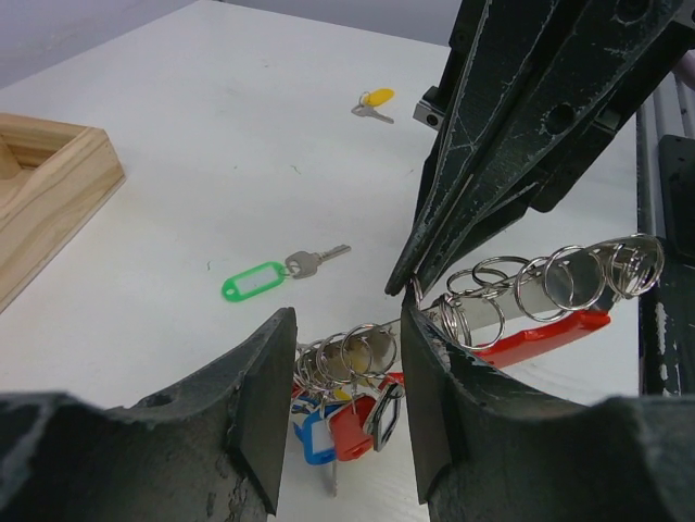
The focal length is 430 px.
[request] In gripper-forward terms, how far away is the green-tagged key at <266, 276> from the tips?
[reply] Something like 11 centimetres.
[request] Is the red-tagged key at <353, 443> less than 4 centimetres away from the gripper tips or not? Answer yes or no.
[reply] no
[request] How should I move, left or right, to get my gripper in line with the green-tagged key at <266, 276>?
[reply] Left for the green-tagged key at <266, 276>.
